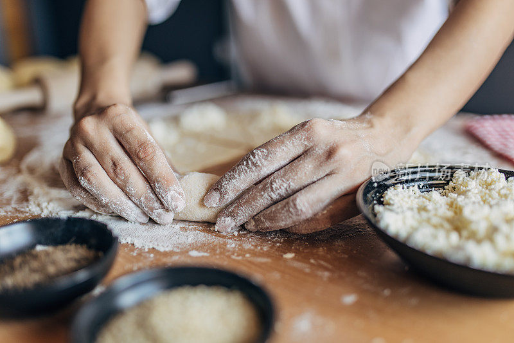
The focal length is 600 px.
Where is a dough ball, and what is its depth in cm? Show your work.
Location: (33, 69)
Edges: (13, 75), (60, 60)
Span in the image = sqrt((60 - 13)**2 + (75 - 60)**2) = 49 px
Actual span ~ 8.3 cm
Distance from the camera = focal length * actual span / span in the image = 600 * 8.3 / 49 = 101.6 cm
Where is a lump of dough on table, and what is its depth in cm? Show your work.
Location: (196, 197)
Edges: (196, 172), (198, 221)
Span in the image = sqrt((198 - 196)**2 + (221 - 172)**2) = 49 px
Actual span ~ 3.6 cm
Distance from the camera = focal length * actual span / span in the image = 600 * 3.6 / 49 = 44.1 cm
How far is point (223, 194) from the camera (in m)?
0.432
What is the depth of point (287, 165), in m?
0.423
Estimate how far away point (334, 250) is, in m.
0.406
